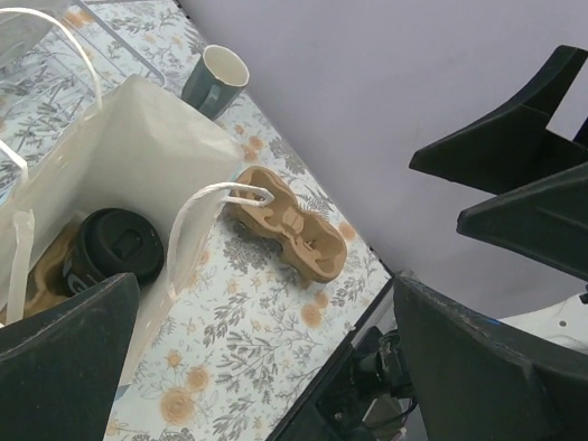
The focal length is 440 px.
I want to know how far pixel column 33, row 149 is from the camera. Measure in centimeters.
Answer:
Somewhere near 54.0 centimeters.
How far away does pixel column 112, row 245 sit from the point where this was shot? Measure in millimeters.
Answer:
About 402 millimeters.
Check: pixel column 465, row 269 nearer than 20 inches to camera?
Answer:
No.
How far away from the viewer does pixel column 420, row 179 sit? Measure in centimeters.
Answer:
Depth: 80.3 centimeters.
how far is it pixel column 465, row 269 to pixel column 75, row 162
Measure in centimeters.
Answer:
Around 70.4 centimeters, point to point.
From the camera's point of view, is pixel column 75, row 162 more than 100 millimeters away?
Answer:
Yes.
